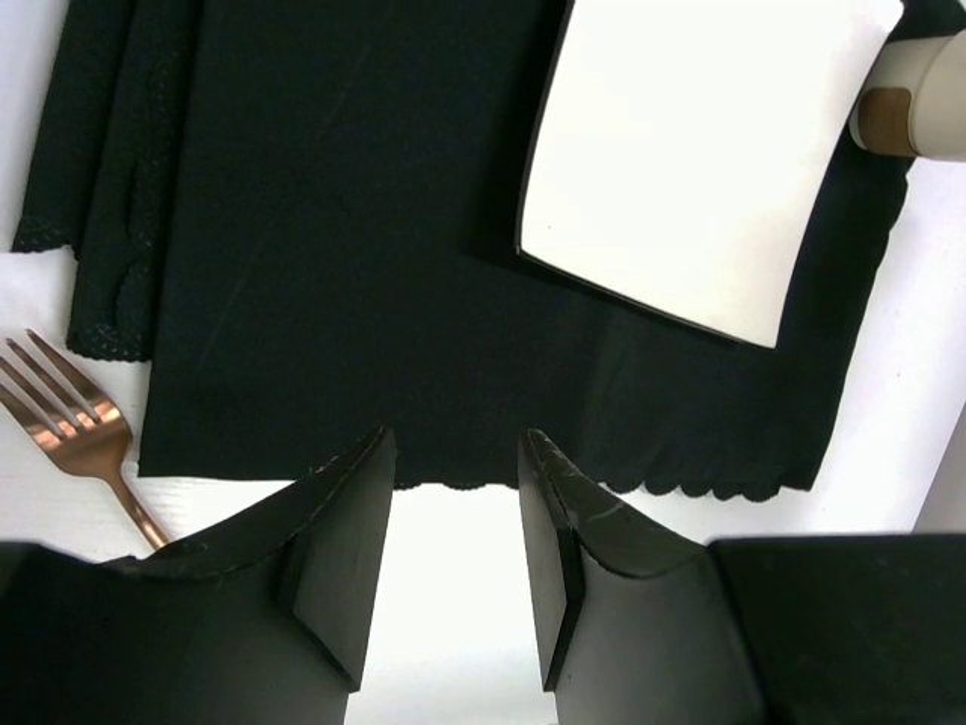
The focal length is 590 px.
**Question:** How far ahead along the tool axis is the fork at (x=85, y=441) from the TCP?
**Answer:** 0.031 metres.

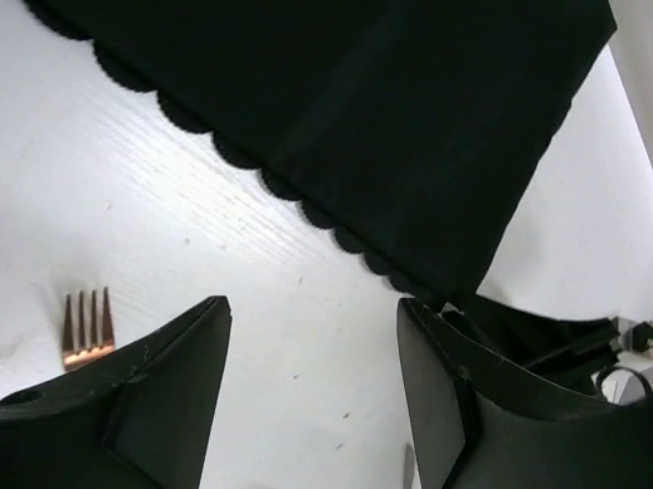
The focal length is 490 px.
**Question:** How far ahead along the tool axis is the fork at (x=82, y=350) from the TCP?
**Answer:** 0.042 metres.

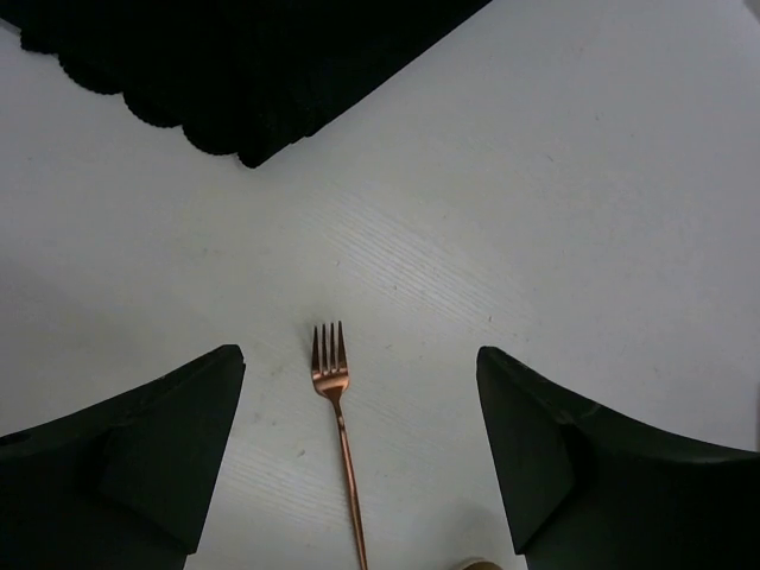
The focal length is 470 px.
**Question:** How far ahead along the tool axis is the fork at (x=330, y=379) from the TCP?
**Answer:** 0.082 metres.

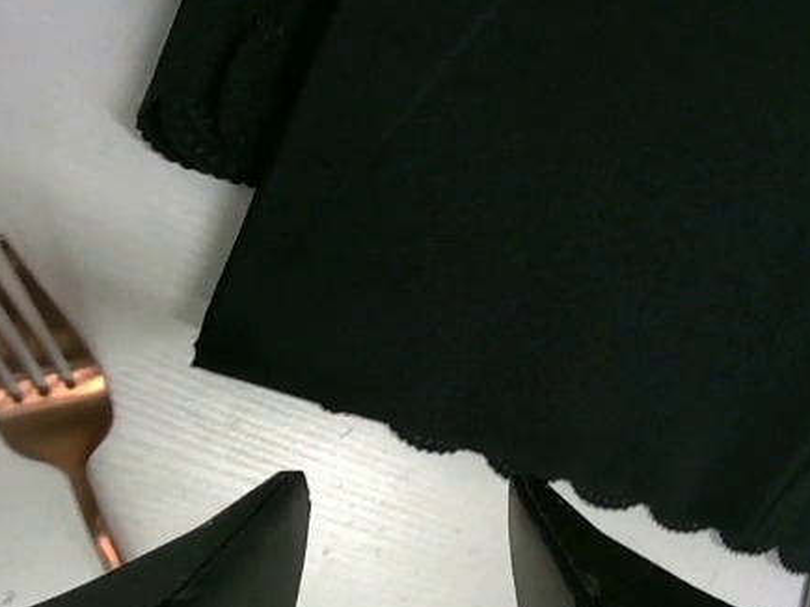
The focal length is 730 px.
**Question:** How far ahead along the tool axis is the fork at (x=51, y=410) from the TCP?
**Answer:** 0.027 metres.

